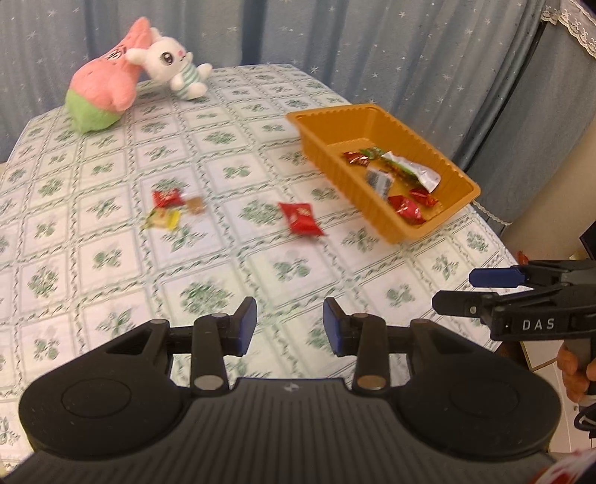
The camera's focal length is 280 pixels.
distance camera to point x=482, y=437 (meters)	0.035
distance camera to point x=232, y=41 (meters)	0.617
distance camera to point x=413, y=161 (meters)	0.454
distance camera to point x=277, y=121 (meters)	0.498
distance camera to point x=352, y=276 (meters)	0.318
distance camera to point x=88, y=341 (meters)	0.217
